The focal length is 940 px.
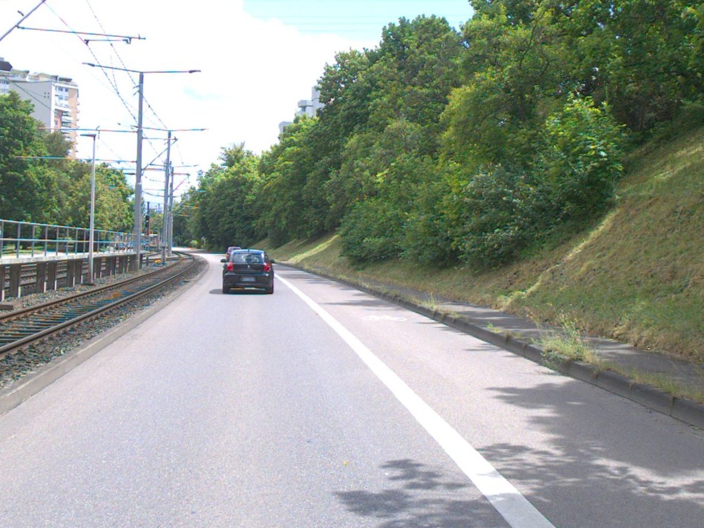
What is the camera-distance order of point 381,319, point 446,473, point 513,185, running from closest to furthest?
point 446,473 → point 381,319 → point 513,185

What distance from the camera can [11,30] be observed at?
19.8 metres

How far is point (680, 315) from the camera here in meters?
13.8

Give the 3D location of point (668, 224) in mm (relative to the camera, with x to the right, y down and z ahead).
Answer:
(6402, -767, 19418)

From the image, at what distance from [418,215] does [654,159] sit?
10.8m

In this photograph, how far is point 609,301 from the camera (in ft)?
54.6

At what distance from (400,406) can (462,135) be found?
21.4 metres

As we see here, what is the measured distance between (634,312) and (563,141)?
31.7 feet

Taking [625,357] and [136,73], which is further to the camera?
[136,73]

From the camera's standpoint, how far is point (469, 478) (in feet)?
20.9

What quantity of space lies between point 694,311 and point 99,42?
13.3m

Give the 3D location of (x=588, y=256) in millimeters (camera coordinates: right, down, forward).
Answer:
(5327, -166, 21543)

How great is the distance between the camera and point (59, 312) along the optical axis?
2148 cm

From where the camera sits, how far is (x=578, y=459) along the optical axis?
713 centimetres

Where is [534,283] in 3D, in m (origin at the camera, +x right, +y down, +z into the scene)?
(4.32, 0.43, 22.60)

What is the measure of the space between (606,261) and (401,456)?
13835 mm

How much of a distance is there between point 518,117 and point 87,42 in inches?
536

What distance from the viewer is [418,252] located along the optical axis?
37.2m

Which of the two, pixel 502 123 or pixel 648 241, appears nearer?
pixel 648 241

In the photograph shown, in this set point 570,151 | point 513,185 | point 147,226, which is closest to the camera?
point 570,151

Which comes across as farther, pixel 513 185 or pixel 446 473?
pixel 513 185

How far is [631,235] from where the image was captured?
20.7 m

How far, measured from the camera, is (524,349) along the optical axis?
1442 centimetres
